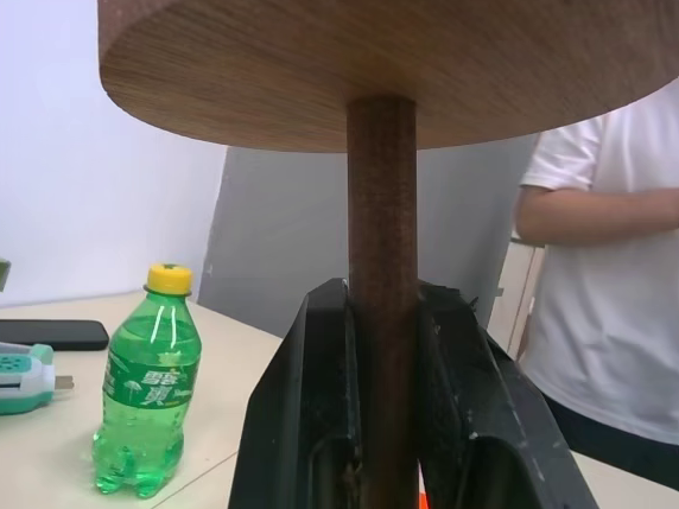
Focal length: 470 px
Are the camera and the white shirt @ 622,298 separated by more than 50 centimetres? yes
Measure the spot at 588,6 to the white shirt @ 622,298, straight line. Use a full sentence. The distance from the spot at 588,6 to the white shirt @ 622,298 is 76.0 centimetres.
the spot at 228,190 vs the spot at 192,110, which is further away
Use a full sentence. In this photo, of the spot at 228,190 and the spot at 192,110, the more distant one is the spot at 228,190.
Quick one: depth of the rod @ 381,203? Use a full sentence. The picture puts the rod @ 381,203 at a depth of 8.1 centimetres.
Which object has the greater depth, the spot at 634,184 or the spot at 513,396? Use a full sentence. Comparing the spot at 513,396 and the spot at 634,184, the more distant object is the spot at 634,184.
